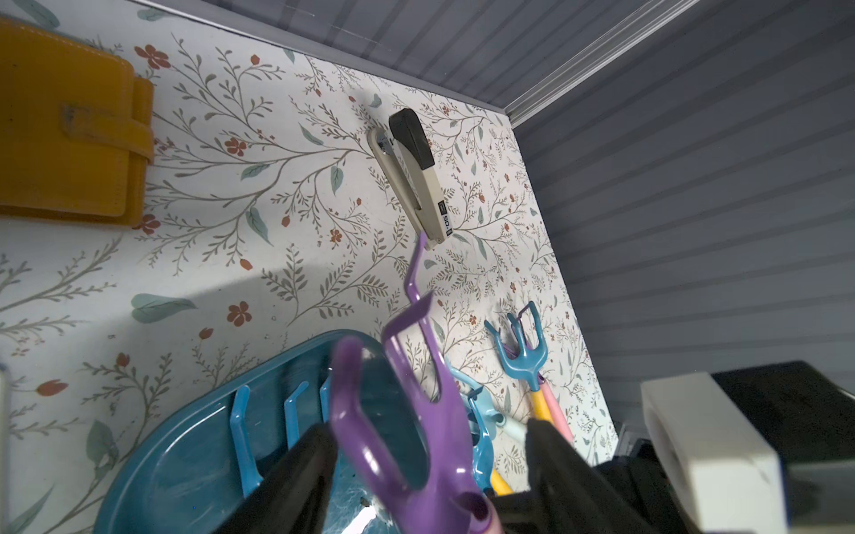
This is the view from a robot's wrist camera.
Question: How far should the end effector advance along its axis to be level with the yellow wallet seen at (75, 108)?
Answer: ~132 millimetres

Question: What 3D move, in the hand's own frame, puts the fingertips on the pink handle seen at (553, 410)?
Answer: Right by 186 millimetres, down by 285 millimetres and forward by 239 millimetres

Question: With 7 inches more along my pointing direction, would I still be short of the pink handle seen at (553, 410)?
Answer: Yes

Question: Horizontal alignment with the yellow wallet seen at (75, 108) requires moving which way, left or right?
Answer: Left

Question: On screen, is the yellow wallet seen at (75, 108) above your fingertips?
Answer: Yes

